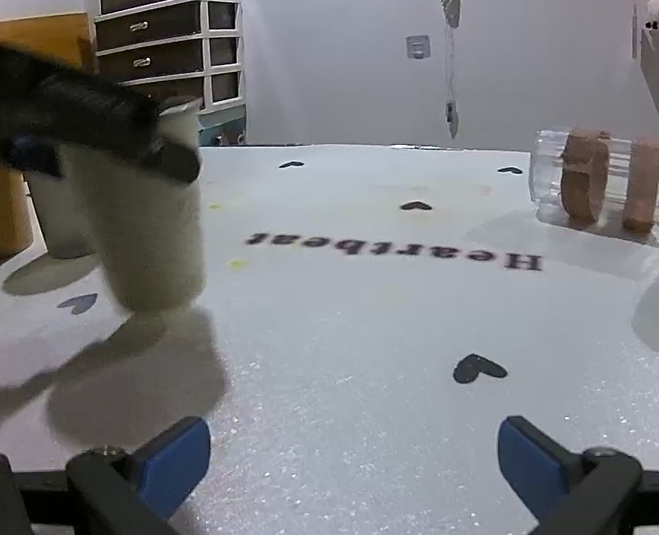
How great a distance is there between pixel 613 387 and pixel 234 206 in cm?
38.1

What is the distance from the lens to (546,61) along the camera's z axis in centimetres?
110.6

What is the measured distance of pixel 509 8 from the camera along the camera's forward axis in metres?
1.086

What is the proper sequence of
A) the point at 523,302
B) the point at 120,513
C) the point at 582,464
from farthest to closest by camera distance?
the point at 523,302 > the point at 582,464 > the point at 120,513

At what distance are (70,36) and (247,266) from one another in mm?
1453

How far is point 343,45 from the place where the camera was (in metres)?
1.263

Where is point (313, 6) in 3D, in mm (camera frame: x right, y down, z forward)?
(-45, -648, 1245)

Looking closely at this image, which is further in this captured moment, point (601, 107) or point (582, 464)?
point (601, 107)

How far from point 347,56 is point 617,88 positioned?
25.55 inches

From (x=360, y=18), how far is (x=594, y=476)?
131.0 cm

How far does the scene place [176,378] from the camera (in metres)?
0.253

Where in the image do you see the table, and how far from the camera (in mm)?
[384,338], 272 mm

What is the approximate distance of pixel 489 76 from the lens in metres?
1.169

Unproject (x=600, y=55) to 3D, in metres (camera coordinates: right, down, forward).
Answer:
(0.600, -0.485, 1.050)

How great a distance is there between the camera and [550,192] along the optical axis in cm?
41.5

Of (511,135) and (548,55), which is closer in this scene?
(548,55)

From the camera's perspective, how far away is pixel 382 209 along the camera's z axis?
46.5 centimetres

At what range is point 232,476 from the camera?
190mm
